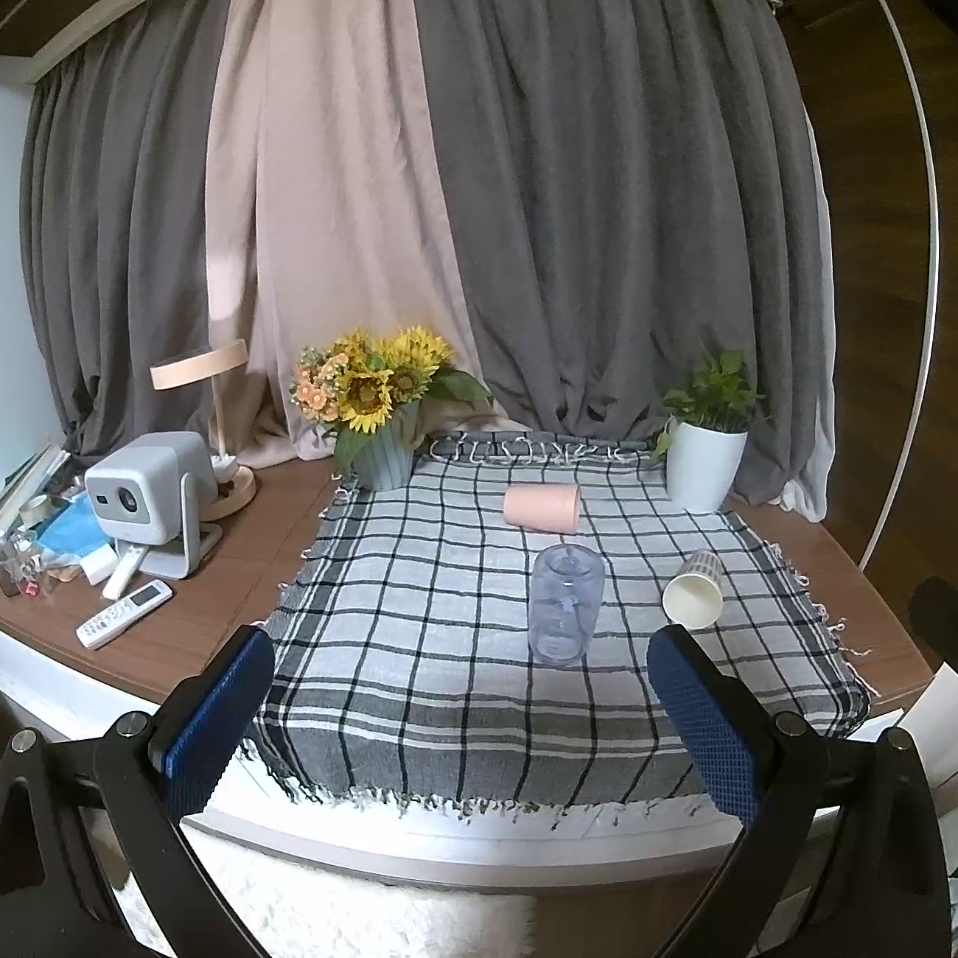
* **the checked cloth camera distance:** 43.1 centimeters
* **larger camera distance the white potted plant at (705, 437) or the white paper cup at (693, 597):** The white potted plant
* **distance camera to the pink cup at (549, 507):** 63.5 centimeters
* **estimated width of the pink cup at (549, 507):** 6.7 centimeters
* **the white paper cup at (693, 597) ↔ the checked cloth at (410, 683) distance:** 32.9 centimeters
